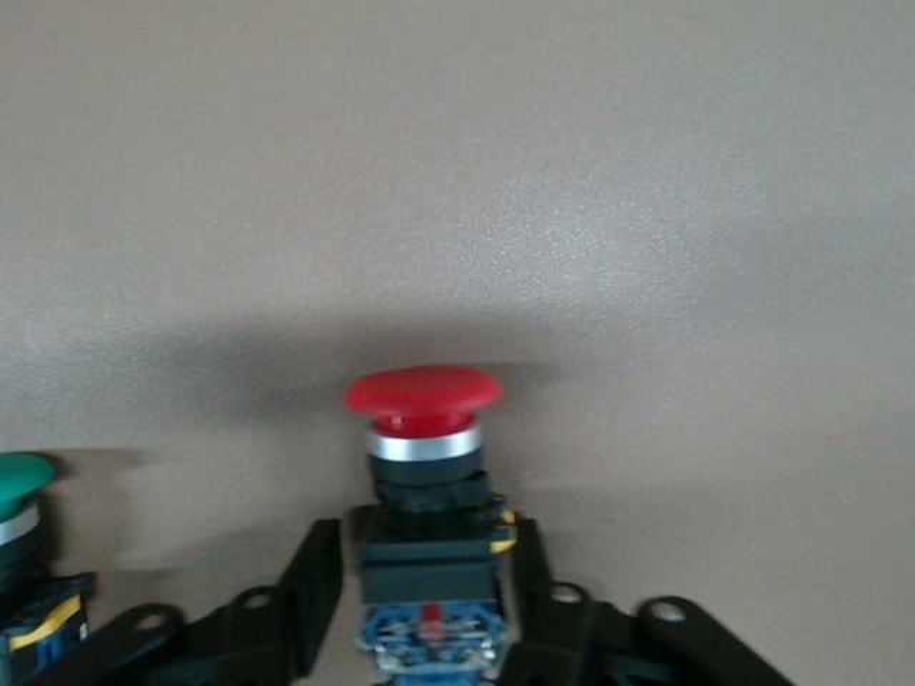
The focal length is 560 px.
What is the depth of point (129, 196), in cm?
15.7
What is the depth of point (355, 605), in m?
0.166
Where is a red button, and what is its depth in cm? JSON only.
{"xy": [415, 400], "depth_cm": 13.7}
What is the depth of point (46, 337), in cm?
16.0
